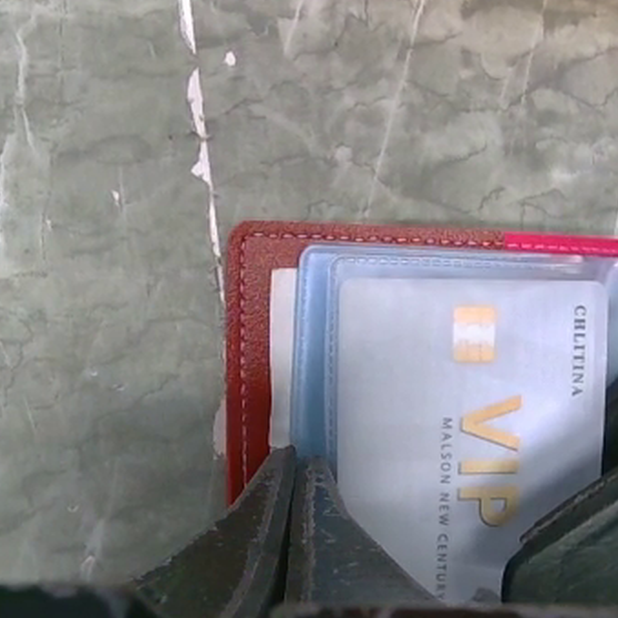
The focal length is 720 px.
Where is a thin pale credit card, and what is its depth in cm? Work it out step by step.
Pixel: (469, 381)
Opposite edges: (338, 440), (600, 440)
Size in the image = 600 - 338 = 262 px
Physical size ~ 5.3 cm
Distance = focal length * physical size / size in the image = 720 * 5.3 / 262 = 14.6 cm
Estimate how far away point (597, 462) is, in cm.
14.4
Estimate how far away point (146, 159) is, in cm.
14.2
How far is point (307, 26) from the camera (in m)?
0.158
